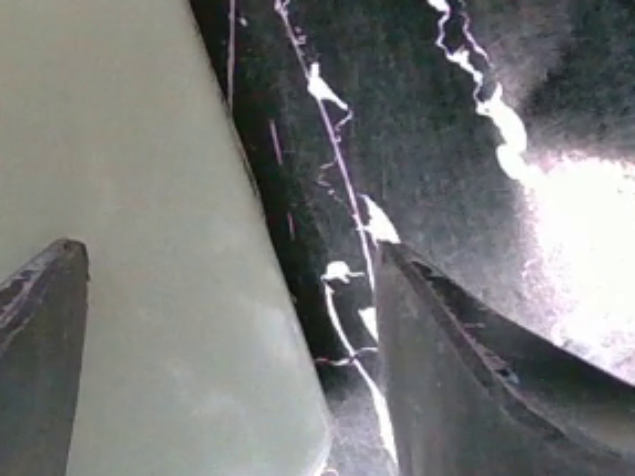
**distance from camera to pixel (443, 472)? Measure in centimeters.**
10.4 centimeters.

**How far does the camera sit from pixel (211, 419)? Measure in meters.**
Somewhere near 0.183 meters.

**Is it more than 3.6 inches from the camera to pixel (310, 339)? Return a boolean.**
True

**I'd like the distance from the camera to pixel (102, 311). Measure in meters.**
That's 0.161 meters.

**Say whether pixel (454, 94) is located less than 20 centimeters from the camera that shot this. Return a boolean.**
True

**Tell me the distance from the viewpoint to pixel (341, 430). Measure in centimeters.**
Around 23.8 centimeters.

